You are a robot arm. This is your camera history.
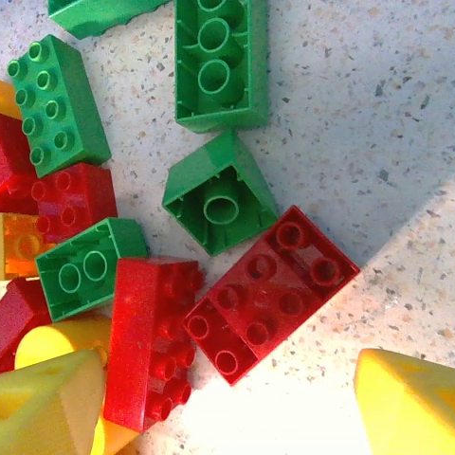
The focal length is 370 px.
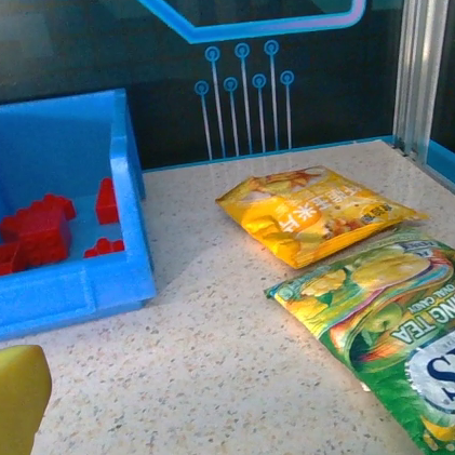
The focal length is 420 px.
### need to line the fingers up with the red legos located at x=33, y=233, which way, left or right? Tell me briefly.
Left!

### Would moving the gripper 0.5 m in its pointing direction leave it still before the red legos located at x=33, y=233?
no

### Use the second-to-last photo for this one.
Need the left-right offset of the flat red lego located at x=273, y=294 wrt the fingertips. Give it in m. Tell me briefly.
About 0.016 m to the right.

